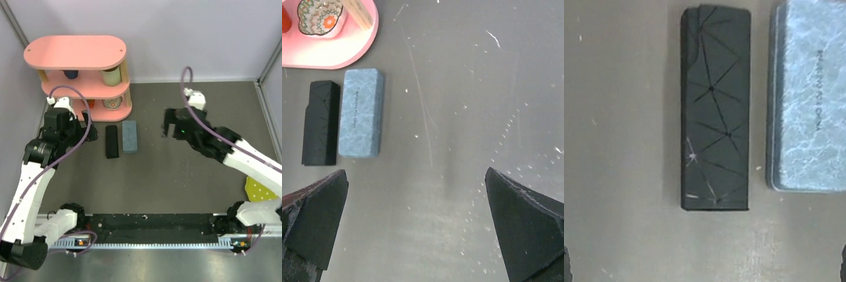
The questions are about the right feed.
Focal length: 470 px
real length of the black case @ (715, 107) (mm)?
162mm end to end.
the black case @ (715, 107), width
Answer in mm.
Close to 54mm.
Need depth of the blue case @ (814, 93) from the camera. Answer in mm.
I'd say 384mm.
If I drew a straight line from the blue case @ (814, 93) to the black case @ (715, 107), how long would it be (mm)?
Straight line: 85mm.
